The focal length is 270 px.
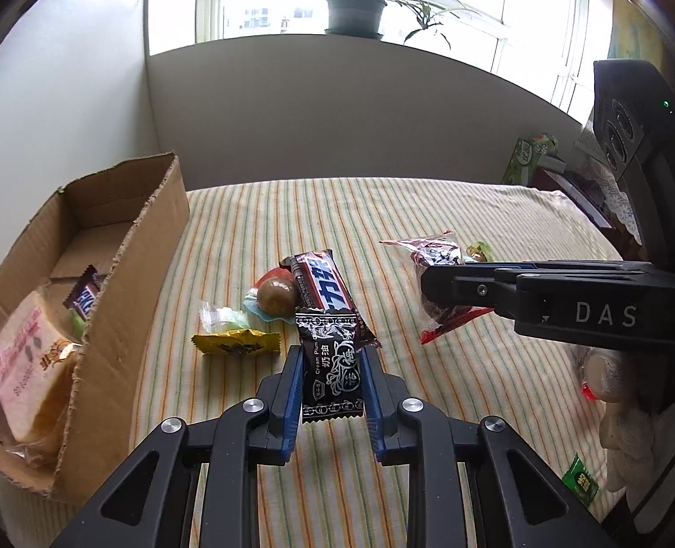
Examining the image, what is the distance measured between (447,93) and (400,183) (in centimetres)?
54.2

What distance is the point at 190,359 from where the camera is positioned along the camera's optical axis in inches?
5.45

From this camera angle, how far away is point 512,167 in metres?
0.78

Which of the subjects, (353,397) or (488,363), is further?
(488,363)

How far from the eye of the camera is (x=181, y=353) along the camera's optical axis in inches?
5.51

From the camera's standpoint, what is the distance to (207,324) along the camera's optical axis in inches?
5.17

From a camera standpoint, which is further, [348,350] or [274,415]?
[348,350]

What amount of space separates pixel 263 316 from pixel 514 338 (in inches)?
7.00

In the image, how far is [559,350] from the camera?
16.1cm

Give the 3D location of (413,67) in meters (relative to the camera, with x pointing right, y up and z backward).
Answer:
(0.192, 0.522, -0.525)

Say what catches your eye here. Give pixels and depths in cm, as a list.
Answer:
- open cardboard box (129, 272): 11.7 cm
- black cream-plum candy packet (333, 369): 10.8 cm
- pale green candy (224, 316): 14.1 cm
- wrapped brown egg (275, 292): 15.9 cm
- yellow candy (235, 343): 13.1 cm

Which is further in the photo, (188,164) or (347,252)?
(188,164)

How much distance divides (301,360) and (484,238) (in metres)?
0.23

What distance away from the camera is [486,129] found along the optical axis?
68.0 cm

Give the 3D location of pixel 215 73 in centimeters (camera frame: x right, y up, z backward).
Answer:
(-27.2, 45.7, -44.9)

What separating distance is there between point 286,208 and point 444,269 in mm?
165

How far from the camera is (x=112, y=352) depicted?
0.10 metres

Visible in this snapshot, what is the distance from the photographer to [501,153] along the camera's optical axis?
755 mm
